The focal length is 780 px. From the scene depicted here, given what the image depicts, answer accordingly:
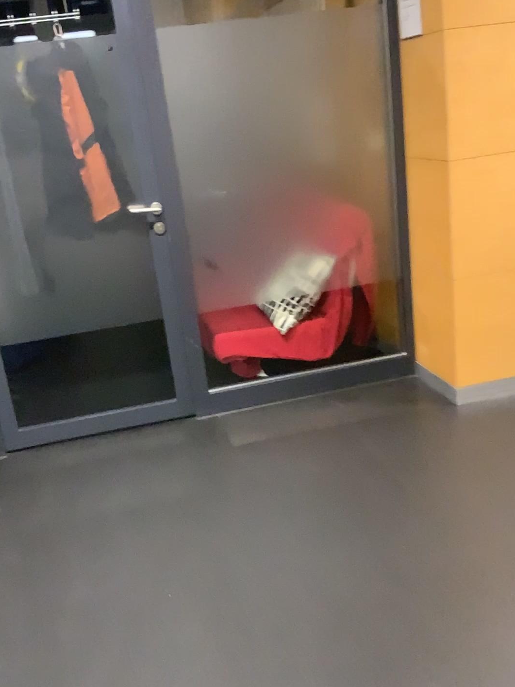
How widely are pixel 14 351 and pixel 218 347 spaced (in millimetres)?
964

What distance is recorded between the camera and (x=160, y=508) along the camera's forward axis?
2.94 meters

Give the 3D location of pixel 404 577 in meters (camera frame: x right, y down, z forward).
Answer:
(0.44, 0.71, 2.33)

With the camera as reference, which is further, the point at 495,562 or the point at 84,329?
the point at 84,329

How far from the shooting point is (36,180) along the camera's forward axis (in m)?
3.36

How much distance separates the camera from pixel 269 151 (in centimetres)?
353

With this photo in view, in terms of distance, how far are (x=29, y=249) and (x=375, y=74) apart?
1737 millimetres

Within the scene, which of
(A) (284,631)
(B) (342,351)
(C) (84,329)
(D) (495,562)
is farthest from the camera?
(B) (342,351)

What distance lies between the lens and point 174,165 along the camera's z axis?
11.3 ft

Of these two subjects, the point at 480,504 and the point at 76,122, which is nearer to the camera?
the point at 480,504

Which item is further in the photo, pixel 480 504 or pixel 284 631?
pixel 480 504

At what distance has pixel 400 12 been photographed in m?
3.39

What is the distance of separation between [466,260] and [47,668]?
90.2 inches

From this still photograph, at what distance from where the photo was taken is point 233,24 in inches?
134

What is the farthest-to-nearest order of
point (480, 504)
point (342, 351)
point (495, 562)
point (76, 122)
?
point (342, 351) → point (76, 122) → point (480, 504) → point (495, 562)

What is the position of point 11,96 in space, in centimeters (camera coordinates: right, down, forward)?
(-102, -103, 325)

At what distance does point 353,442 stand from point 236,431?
21.8 inches

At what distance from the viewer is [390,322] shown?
407cm

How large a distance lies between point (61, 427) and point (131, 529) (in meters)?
1.01

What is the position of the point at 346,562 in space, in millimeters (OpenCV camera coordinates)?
(280, 693, 2447)

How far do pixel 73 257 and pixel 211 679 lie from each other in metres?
2.06

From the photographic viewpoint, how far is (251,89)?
344cm

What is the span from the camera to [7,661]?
2160mm
